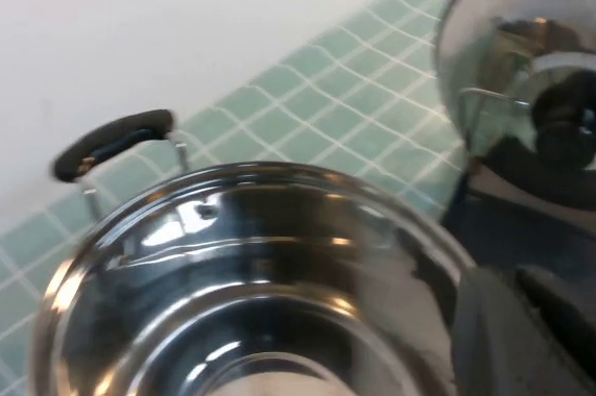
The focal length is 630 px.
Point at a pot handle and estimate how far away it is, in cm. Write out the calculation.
Location: (114, 138)
Edges: (52, 169), (173, 116)
Size in the image = sqrt((173 - 52)^2 + (169 - 116)^2) = 132 px
Physical size: about 7.9 cm
Depth = focal length * physical size / size in the image = 630 * 7.9 / 132 = 37.7 cm
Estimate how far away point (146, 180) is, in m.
0.53
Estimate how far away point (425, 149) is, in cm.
54.5
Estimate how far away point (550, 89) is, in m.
0.41
